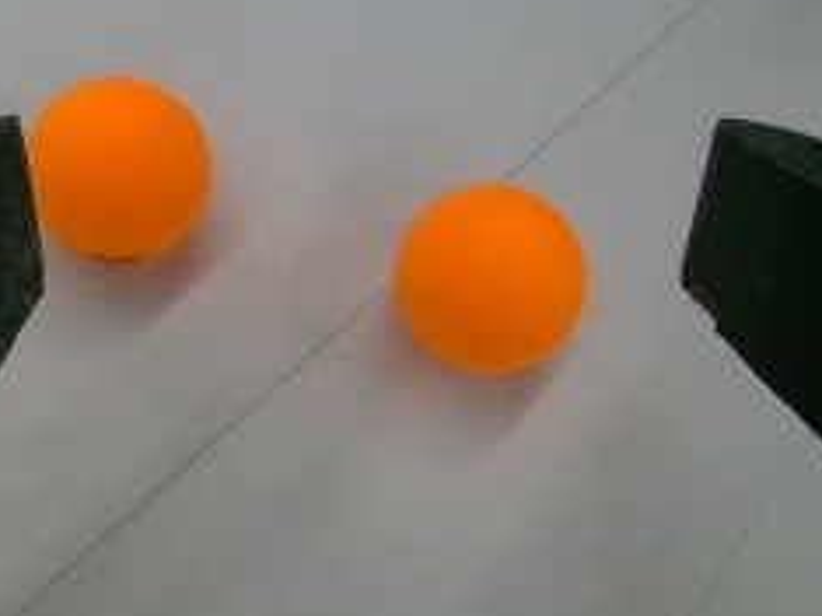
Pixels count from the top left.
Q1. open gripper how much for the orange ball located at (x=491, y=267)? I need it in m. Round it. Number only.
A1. 0.04

